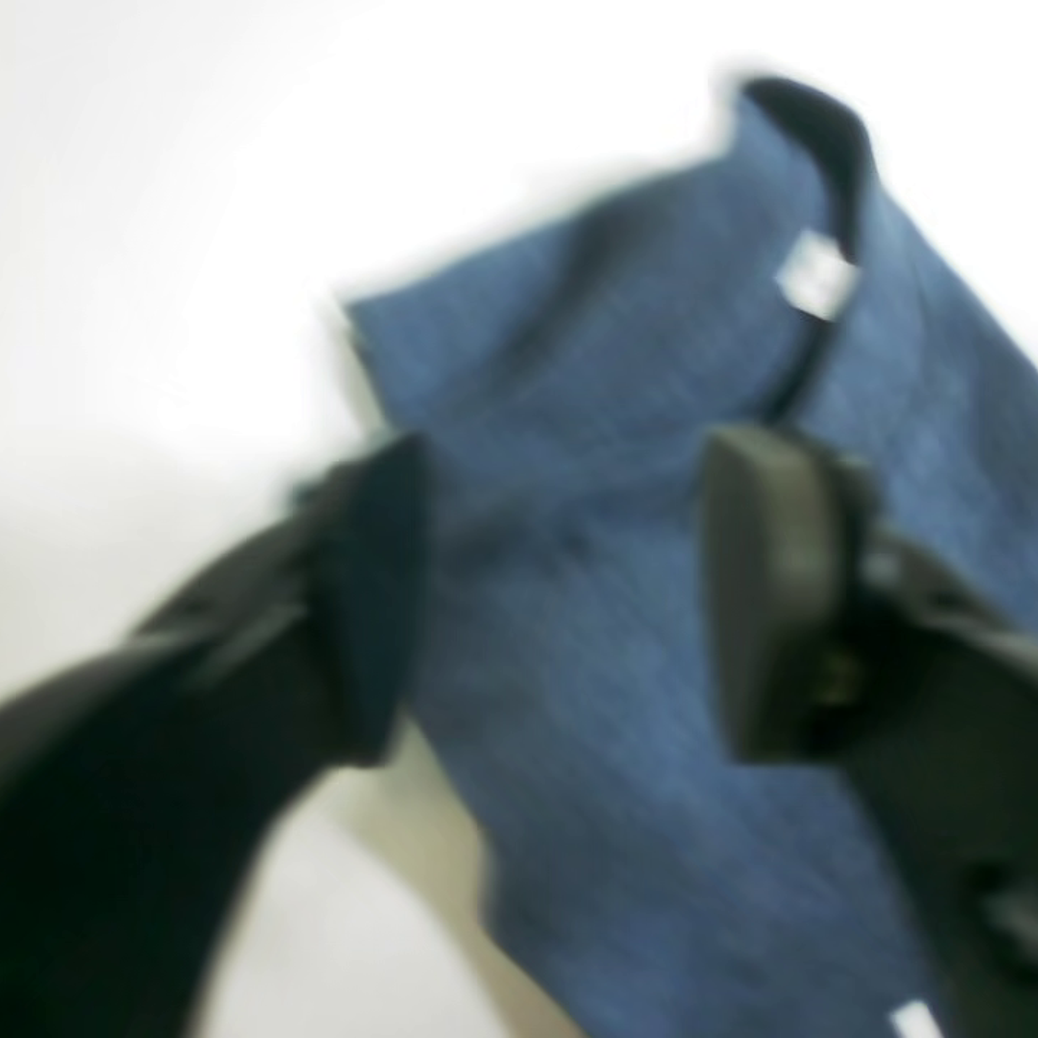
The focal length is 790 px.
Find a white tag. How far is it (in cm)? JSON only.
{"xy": [813, 274], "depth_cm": 20.8}
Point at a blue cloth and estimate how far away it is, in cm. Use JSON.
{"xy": [656, 431], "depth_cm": 20.2}
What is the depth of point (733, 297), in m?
0.205
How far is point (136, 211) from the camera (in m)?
0.224
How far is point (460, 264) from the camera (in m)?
0.212
